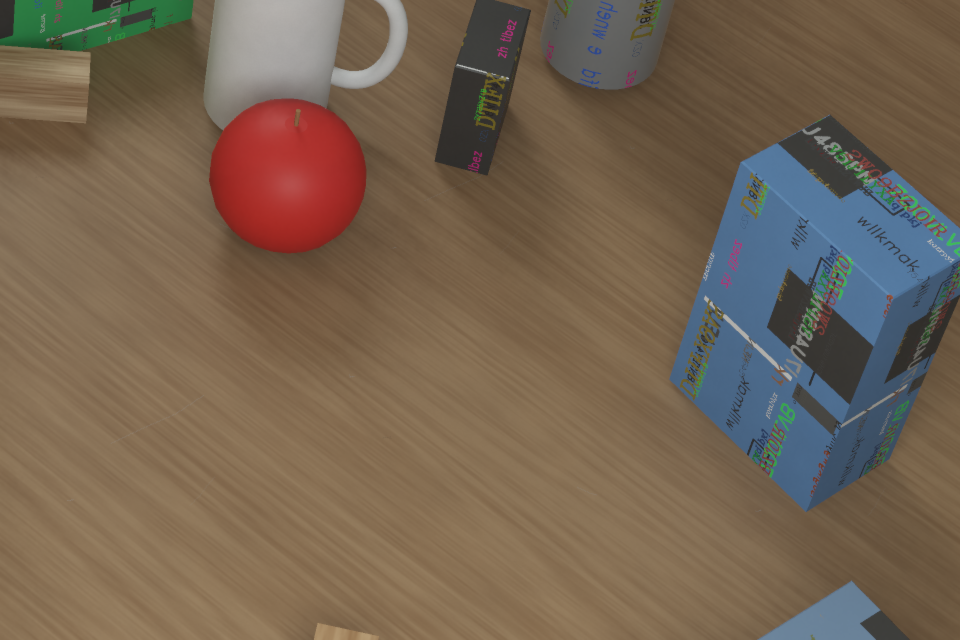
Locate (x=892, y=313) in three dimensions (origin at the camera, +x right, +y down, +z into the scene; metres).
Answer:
(0.194, -0.003, 1.323)

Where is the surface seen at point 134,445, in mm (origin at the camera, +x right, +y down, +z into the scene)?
(-171, 62, 1392)

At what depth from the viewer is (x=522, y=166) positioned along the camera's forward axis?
1.56 m

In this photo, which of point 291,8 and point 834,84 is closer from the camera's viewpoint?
point 291,8

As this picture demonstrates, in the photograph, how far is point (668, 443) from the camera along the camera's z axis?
1.45m

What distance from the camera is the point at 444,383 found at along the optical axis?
1451 millimetres

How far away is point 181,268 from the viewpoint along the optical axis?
1474mm

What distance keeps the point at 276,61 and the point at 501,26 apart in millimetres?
126

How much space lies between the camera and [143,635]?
1319 mm

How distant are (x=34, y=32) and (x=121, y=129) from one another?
0.07 m

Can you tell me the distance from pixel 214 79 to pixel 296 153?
0.11 metres

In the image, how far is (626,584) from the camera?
1385mm

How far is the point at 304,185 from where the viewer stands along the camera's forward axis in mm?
1440

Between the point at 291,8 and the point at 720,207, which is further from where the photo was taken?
the point at 720,207

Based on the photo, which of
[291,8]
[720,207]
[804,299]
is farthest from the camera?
[720,207]

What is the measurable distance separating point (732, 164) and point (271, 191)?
0.968ft

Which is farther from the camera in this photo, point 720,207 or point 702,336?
point 720,207

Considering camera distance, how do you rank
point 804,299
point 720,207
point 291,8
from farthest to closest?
point 720,207 > point 291,8 > point 804,299

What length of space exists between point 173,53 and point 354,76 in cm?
11.0

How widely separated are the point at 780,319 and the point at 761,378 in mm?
44

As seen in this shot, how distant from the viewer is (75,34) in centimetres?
155.7

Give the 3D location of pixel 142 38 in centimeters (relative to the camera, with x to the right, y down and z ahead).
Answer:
(-19.0, -15.9, 158.4)

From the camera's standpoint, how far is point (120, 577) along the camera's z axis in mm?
1338
